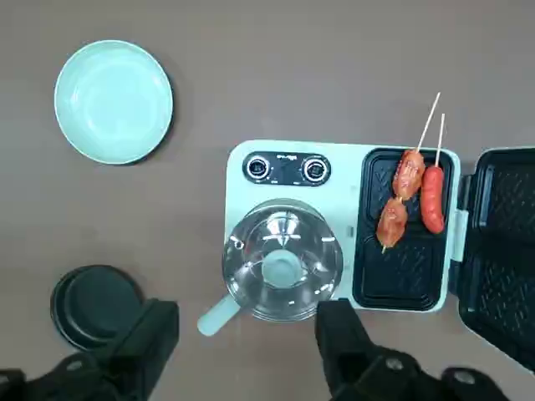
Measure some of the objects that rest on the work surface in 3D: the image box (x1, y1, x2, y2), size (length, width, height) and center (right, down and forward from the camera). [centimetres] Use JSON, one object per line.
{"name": "mint green plate", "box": [54, 40, 173, 165], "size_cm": [19.2, 19.1, 1.8], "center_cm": [-25.3, -16.1, 53.7]}

